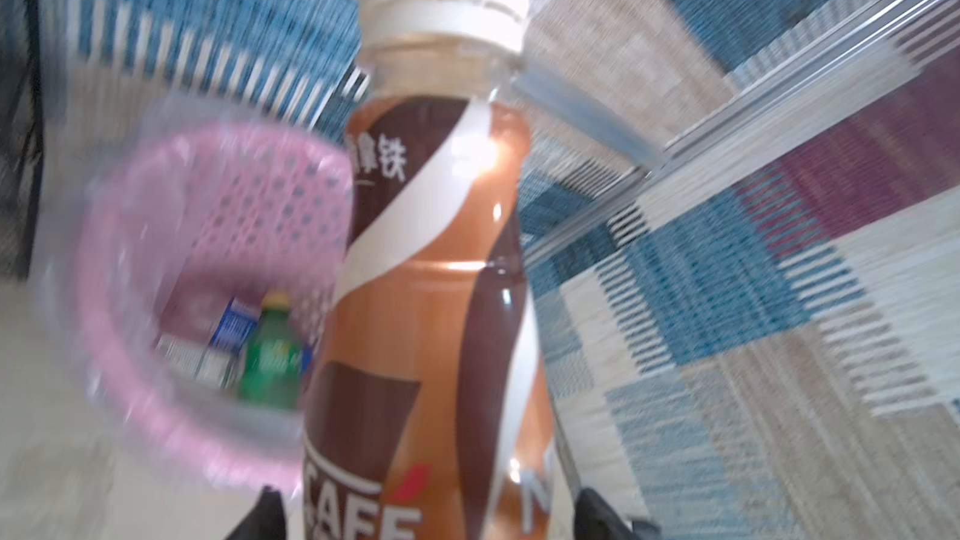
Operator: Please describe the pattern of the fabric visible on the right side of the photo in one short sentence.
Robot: The fabric has a patchwork pattern of blue, beige, white and maroon blocks with stripes.
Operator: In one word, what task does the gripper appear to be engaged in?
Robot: Disposal
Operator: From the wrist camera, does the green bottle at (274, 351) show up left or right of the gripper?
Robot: I'm going with left.
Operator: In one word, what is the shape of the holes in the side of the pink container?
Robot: Round
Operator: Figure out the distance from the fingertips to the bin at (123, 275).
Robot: That's about 230 millimetres.
